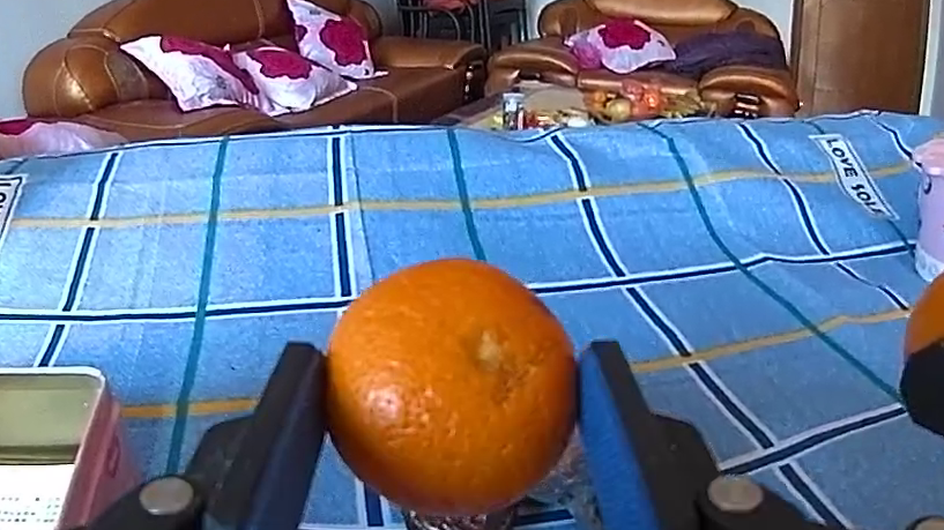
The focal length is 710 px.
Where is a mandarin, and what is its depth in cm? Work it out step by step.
Location: (448, 400)
Endpoints: (327, 387), (574, 387)
Size in pixels = 574 − 327 = 247 px
Real size ≈ 4.0 cm
Depth = focal length × real size / size in pixels = 710 × 4.0 / 247 = 11.5 cm
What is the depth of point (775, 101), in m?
3.095
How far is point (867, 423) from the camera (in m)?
0.253
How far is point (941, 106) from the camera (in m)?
3.539
